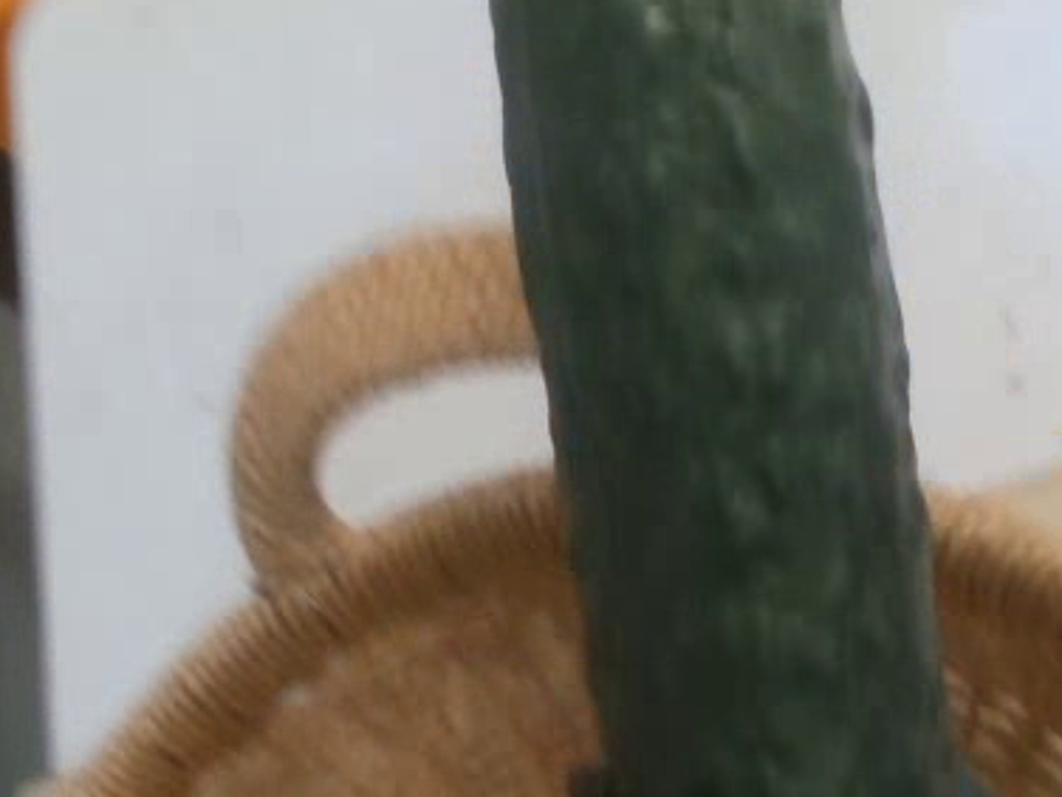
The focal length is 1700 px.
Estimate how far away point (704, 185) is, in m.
0.138
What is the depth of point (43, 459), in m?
0.476
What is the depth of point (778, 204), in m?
0.139
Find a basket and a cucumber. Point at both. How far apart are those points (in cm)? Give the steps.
Basket: at (345, 767), depth ≈ 34.3 cm
Cucumber: at (704, 267), depth ≈ 13.8 cm
Gap in the image plane ≈ 7.8 cm
Depth gap = 34.3 - 13.8 = 20.5 cm
Total distance = √(gap in the image plane² + depth gap²) = √(7.8² + 20.5²) = 21.9 cm
